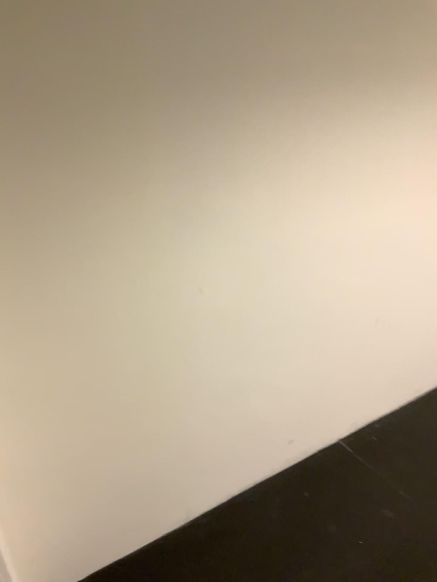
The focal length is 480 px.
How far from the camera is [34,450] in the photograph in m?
1.37

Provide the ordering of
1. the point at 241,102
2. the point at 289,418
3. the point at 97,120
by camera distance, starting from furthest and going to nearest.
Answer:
the point at 289,418 > the point at 241,102 > the point at 97,120

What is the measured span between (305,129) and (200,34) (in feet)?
1.50

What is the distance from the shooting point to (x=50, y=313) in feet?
4.12

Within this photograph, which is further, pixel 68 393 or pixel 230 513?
pixel 230 513

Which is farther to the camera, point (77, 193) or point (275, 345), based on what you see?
point (275, 345)

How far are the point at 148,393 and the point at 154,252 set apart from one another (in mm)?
468

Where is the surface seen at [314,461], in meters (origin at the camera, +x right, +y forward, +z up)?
(0.41, 2.08, -0.76)

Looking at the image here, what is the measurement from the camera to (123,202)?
1254 mm

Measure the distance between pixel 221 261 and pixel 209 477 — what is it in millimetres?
880

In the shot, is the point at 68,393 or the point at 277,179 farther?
the point at 277,179

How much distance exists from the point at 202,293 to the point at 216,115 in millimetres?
526

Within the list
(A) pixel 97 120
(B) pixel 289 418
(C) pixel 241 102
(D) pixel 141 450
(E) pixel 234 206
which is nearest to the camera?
(A) pixel 97 120

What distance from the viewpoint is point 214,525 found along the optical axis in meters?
1.81

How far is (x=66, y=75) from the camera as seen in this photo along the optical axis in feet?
3.52

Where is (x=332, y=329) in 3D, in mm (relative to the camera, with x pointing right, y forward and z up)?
(460, 1944, -181)

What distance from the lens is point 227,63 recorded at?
1.28 metres

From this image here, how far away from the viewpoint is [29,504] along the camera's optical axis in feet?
4.70

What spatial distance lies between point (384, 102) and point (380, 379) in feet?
4.10

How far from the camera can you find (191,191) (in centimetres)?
136

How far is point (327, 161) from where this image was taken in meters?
1.61

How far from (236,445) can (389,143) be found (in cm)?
126

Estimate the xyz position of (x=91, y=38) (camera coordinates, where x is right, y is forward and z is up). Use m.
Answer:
(-0.28, 1.07, 0.55)
